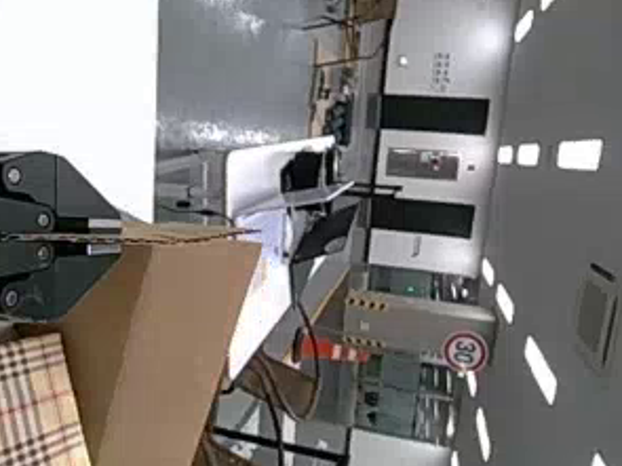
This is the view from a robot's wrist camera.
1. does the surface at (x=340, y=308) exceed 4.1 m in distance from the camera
Yes
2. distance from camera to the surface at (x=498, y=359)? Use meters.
6.904
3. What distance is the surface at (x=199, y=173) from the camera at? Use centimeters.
209.1
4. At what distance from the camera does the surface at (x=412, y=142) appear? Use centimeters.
974.7
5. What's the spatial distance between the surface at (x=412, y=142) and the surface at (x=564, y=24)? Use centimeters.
428.1
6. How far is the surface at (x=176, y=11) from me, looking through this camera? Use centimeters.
224.8
